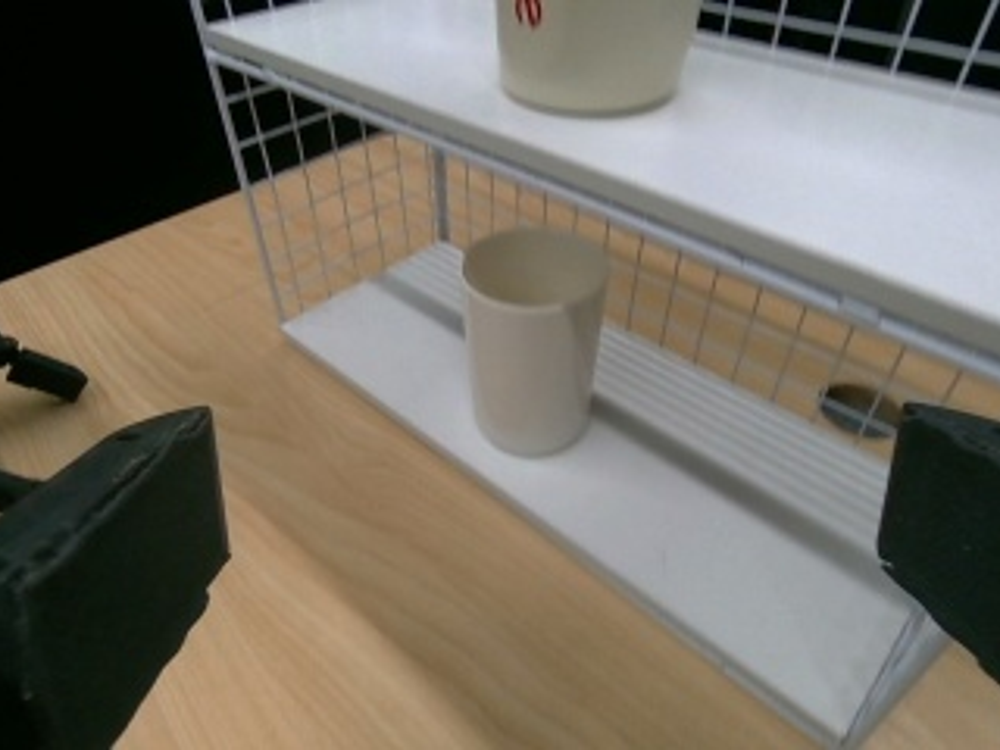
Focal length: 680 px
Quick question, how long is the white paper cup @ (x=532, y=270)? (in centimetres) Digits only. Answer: 11.8
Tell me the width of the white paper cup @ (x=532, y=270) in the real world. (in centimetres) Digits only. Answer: 6.4
